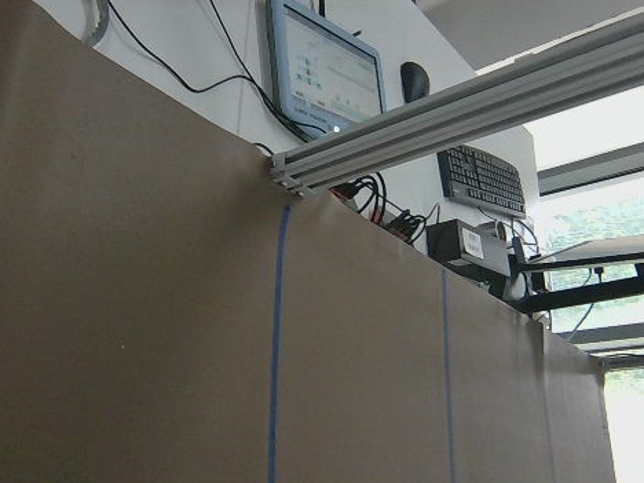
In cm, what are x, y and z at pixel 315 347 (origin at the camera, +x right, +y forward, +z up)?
(-0.8, 77.0, -12.7)

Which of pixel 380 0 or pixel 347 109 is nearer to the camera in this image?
pixel 347 109

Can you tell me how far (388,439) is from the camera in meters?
0.85

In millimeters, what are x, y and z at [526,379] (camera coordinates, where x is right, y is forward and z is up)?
(388, 1248, -263)

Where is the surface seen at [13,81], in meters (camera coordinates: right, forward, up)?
(-0.261, 0.523, 0.135)

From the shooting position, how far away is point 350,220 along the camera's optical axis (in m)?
0.89

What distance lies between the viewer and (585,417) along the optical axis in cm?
146.1

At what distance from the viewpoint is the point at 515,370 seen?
3.990 feet

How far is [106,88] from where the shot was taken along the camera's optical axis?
0.60 meters

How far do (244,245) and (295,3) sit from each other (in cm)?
52.3

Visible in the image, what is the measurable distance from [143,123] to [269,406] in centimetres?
32.6

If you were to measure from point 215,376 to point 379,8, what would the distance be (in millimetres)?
963

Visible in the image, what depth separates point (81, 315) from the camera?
0.53 metres

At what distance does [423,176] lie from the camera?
1335 millimetres

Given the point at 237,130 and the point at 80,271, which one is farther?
the point at 237,130

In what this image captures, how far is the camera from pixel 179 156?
658mm

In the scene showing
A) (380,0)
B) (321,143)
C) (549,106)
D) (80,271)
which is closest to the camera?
(80,271)

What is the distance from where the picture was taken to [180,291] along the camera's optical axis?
24.53 inches

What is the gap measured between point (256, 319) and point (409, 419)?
1.051 ft

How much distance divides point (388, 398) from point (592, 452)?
80.1 cm

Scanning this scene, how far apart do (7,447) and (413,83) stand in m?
1.10

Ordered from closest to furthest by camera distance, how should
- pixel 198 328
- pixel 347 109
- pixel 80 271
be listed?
pixel 80 271 < pixel 198 328 < pixel 347 109

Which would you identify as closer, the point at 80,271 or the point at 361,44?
the point at 80,271
